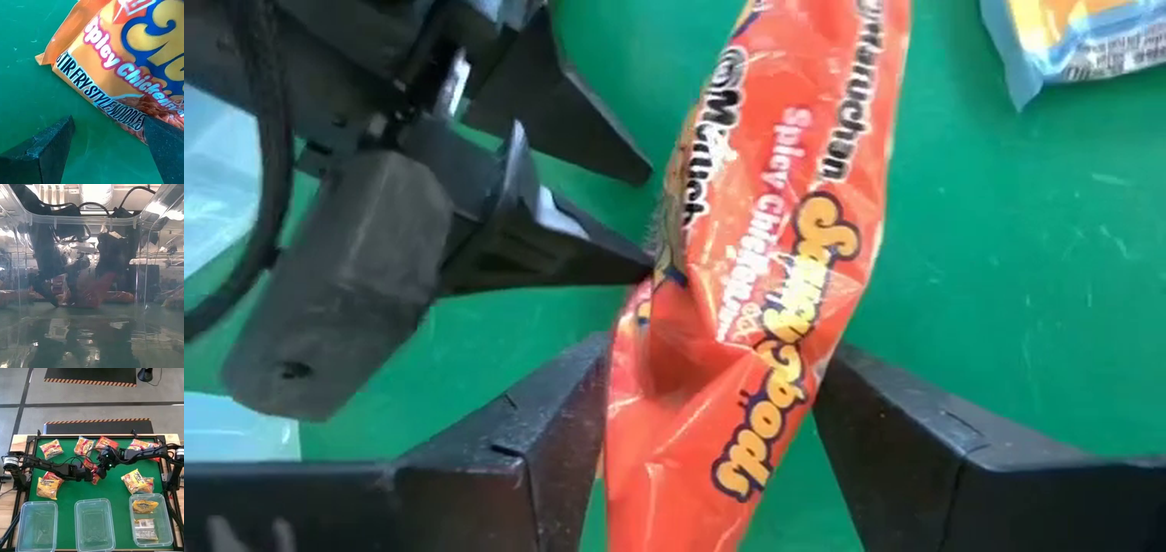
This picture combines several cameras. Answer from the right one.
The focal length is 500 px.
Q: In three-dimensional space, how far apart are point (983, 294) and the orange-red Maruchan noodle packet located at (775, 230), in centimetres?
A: 8.8
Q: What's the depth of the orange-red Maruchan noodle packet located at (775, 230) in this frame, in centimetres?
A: 9.4
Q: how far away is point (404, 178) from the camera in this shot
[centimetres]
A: 9.4
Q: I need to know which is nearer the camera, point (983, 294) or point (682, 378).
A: point (682, 378)
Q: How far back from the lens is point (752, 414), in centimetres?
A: 8.7
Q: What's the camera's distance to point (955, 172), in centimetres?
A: 15.7
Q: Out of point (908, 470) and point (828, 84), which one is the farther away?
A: point (828, 84)
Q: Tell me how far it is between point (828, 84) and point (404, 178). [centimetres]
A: 8.4
